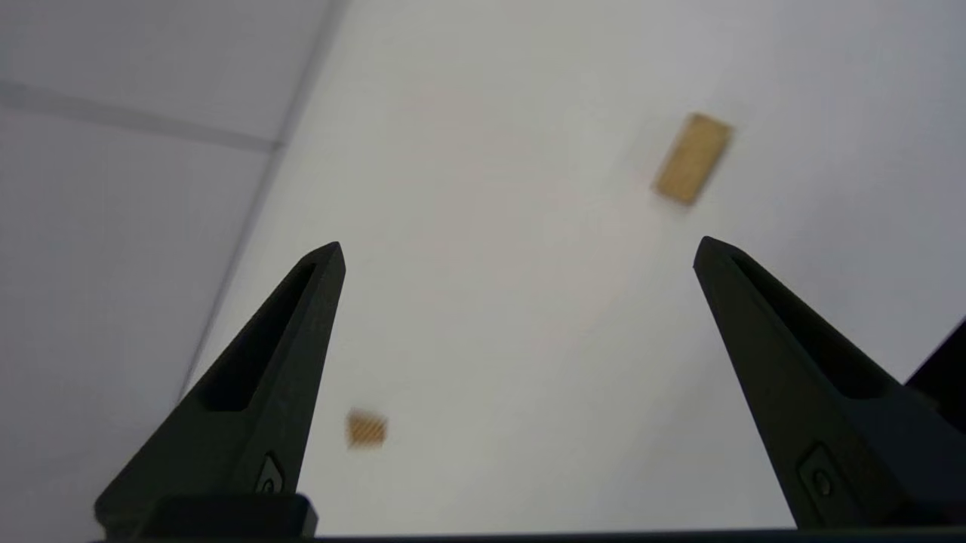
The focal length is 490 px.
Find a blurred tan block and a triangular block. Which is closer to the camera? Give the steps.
Blurred tan block: at (693, 159), depth ≈ 34.2 cm
Triangular block: at (367, 428), depth ≈ 49.8 cm
Depths: 34.2 < 49.8
Closer to the camera: blurred tan block
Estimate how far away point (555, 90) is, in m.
0.407
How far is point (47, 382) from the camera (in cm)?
44.2
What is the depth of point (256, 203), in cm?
53.4
